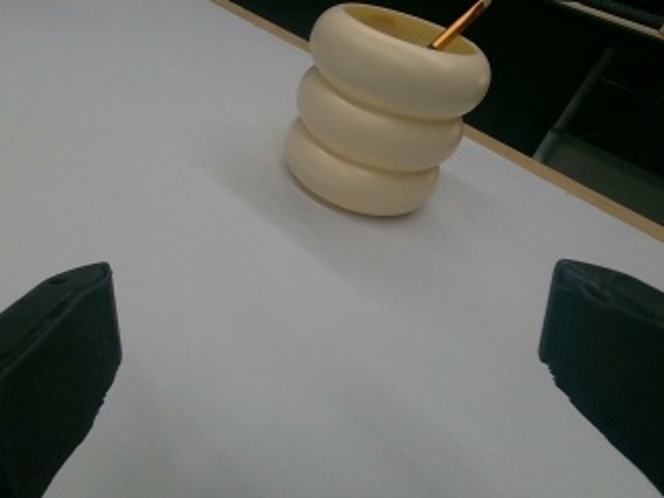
Check whether the distance from the camera to the cream holder is below 43 cm. Return a boolean. Answer: True
